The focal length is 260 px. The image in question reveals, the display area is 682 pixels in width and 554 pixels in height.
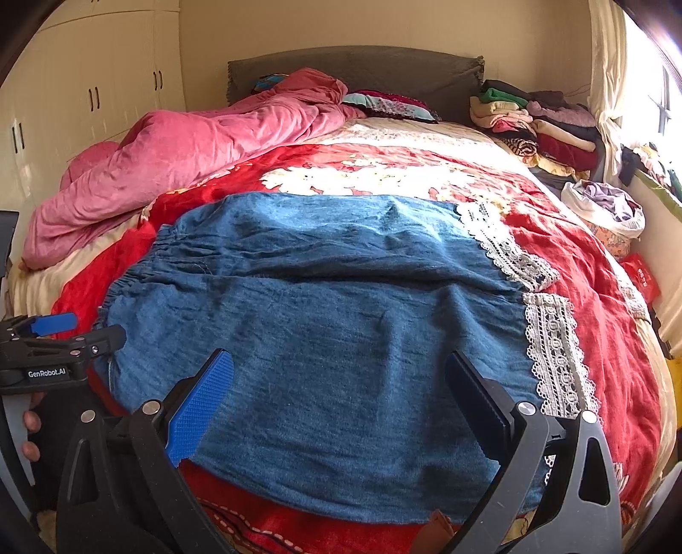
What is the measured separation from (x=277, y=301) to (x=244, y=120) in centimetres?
66.6

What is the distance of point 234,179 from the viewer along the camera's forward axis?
1.601 feet

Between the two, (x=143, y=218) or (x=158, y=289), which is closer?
(x=158, y=289)

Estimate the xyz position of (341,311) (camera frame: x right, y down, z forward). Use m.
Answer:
(0.002, 0.025, 0.213)

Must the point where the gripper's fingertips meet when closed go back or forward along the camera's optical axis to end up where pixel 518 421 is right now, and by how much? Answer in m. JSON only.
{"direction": "back", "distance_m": 0.072}

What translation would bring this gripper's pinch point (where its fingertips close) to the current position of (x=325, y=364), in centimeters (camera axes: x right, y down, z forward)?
(-1.1, 2.4, 5.4)

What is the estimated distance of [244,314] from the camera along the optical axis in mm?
213

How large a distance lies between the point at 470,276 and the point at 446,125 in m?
1.51

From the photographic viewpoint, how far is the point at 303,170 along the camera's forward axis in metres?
0.47

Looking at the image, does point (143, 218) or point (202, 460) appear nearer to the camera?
point (202, 460)

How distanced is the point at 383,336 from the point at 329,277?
82 mm

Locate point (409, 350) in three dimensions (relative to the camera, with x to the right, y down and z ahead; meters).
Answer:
(0.052, 0.053, 0.185)

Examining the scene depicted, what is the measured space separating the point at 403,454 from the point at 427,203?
0.34m

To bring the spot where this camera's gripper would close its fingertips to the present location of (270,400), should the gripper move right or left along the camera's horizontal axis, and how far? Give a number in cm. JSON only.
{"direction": "left", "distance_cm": 4.9}

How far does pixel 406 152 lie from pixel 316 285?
1.861 ft

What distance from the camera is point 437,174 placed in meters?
0.49

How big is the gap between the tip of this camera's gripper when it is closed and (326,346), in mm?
65

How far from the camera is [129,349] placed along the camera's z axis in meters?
0.17

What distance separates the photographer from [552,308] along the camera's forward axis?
7.83 inches

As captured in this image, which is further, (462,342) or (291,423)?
(462,342)

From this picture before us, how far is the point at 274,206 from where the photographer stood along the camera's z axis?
0.34 meters

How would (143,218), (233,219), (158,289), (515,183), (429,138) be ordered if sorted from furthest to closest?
(429,138) → (515,183) → (143,218) → (233,219) → (158,289)

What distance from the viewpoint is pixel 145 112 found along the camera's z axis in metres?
1.56

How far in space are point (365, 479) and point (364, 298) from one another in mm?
143

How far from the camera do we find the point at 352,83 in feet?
5.13

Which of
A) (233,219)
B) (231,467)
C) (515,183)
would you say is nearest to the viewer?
(231,467)

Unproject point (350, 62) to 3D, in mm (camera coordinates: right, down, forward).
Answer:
(88, -1646, 1469)
